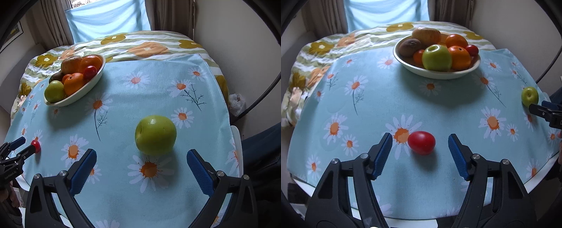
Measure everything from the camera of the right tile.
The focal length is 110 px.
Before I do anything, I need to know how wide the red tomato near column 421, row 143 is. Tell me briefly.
About 3.5 cm.

